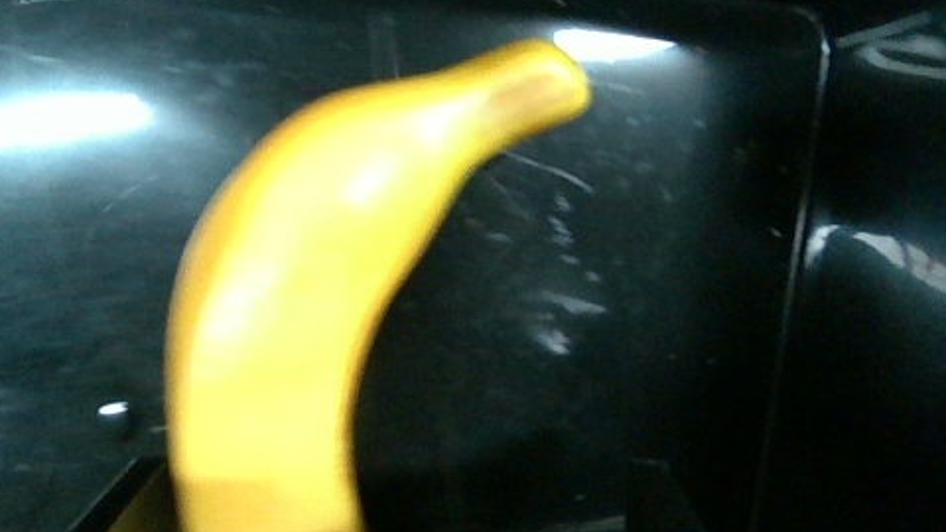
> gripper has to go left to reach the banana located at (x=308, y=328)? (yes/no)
Yes
